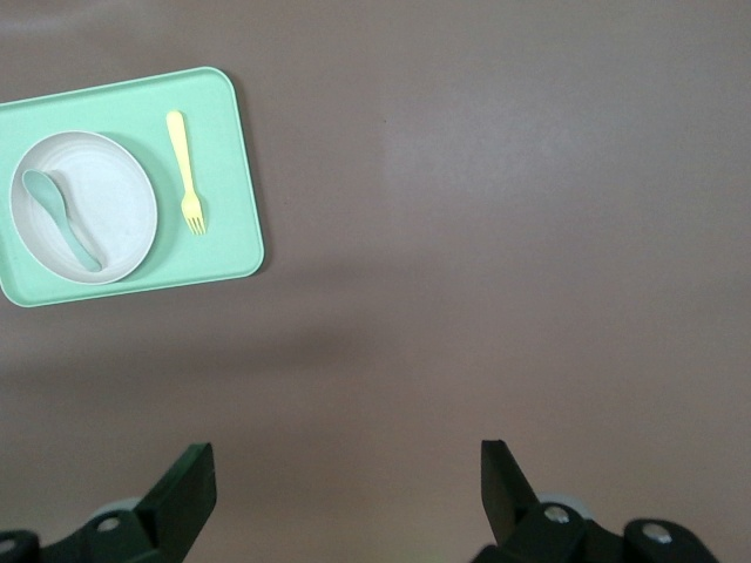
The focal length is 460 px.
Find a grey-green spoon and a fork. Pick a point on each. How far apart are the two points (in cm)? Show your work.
Grey-green spoon: pixel (58, 218), depth ≈ 60.2 cm
Fork: pixel (187, 170), depth ≈ 58.4 cm
Gap in the image plane ≈ 19.1 cm
Depth gap = 60.2 − 58.4 = 1.8 cm
Total distance = √(gap in the image plane² + depth gap²) = √(19.1² + 1.8²) = 19.2 cm
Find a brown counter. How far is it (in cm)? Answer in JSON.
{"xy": [493, 235], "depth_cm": 57.7}
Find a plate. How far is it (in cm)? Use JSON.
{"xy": [110, 211], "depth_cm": 60.1}
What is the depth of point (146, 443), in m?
0.669
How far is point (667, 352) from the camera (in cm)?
58.8
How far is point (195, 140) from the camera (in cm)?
57.9
